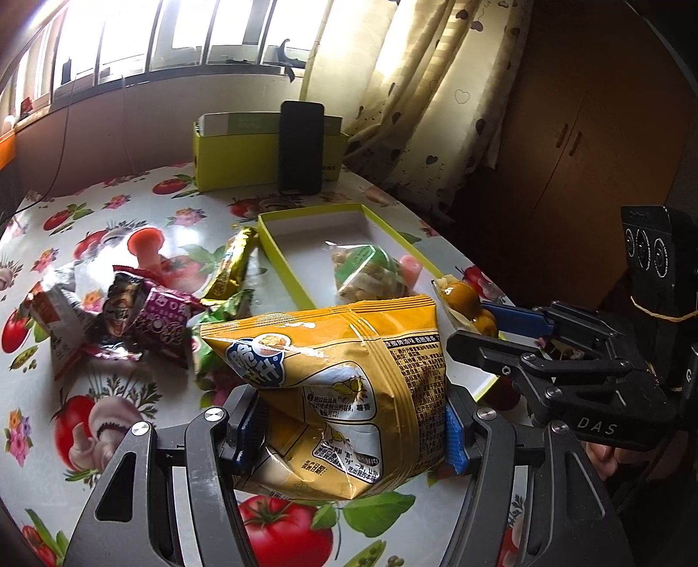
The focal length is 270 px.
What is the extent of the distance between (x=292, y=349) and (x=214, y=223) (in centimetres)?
30.5

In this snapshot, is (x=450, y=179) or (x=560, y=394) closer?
(x=560, y=394)

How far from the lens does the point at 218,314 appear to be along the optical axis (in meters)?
0.176

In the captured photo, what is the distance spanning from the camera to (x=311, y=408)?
0.259ft

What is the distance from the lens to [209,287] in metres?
0.219

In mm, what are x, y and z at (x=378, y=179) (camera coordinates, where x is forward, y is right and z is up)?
(824, 105, 374)

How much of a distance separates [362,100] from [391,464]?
2.246ft

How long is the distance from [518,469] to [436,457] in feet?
0.606

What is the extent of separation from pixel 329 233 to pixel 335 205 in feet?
0.125

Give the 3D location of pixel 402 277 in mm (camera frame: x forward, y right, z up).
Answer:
(244, 52, 15)

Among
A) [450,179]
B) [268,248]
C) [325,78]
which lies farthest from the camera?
[450,179]

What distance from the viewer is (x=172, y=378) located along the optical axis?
0.549ft

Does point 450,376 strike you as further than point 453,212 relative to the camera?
No

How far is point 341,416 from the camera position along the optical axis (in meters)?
0.073

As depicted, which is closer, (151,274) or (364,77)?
(151,274)

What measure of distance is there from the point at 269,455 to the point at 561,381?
0.421 feet

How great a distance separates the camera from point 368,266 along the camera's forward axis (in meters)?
0.225

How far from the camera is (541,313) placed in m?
0.146

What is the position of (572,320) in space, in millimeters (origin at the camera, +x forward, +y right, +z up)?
(131, 151, -19)

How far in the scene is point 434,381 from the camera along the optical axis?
8.4cm

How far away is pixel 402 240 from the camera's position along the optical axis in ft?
1.053

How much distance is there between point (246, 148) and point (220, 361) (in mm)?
343

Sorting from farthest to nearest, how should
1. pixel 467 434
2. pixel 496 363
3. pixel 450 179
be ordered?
1. pixel 450 179
2. pixel 496 363
3. pixel 467 434
